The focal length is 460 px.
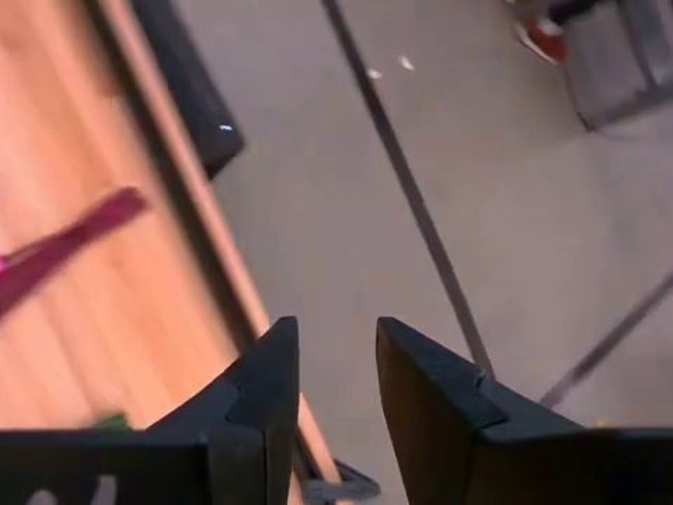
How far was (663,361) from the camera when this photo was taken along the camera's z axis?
242.9 cm

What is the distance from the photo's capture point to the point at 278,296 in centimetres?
136.0

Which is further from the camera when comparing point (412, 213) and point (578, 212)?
point (578, 212)

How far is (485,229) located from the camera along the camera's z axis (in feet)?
6.162

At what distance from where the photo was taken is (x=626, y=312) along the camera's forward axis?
231.6 cm

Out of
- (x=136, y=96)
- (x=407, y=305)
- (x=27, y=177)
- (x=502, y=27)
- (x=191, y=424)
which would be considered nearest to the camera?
(x=191, y=424)

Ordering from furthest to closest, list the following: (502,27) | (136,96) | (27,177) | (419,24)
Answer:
(502,27)
(419,24)
(136,96)
(27,177)

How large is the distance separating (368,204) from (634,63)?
206.2 centimetres

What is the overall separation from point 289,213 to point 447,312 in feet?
2.328

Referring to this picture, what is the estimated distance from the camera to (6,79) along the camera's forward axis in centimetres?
35.8

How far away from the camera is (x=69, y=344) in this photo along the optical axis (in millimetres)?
358

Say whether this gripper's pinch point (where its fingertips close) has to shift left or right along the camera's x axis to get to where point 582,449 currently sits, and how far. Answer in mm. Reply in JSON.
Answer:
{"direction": "right", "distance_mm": 21}

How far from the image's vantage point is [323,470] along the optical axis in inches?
17.72

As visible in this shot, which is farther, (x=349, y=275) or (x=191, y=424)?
(x=349, y=275)

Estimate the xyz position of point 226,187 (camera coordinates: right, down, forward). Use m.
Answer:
(-0.325, -0.191, 1.321)

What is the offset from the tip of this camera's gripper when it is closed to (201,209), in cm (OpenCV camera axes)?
(-12.9, -5.9, 31.2)

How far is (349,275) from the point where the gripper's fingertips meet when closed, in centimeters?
139.4

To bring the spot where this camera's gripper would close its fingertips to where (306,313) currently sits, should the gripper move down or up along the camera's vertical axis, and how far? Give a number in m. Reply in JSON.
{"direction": "down", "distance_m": 0.168}

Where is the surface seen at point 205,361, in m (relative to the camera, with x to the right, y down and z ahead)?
(-0.122, 0.101, 0.415)

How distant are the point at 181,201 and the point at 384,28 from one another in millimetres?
1579

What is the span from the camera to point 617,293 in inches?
90.37

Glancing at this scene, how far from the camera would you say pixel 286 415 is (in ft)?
0.252

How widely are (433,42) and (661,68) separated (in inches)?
57.86

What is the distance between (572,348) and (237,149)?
1.829m

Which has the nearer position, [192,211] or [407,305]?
[192,211]

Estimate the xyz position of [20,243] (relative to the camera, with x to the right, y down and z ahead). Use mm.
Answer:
(-257, -7, 349)

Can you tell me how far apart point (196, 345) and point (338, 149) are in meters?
1.227
